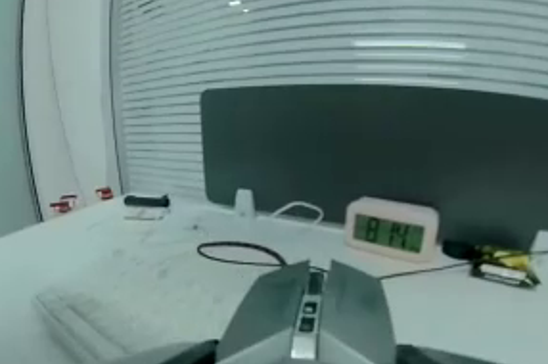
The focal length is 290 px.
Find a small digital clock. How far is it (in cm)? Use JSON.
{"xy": [395, 230], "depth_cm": 41.2}
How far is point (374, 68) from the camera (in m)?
0.465
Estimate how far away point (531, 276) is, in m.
0.329
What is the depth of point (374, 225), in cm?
42.7
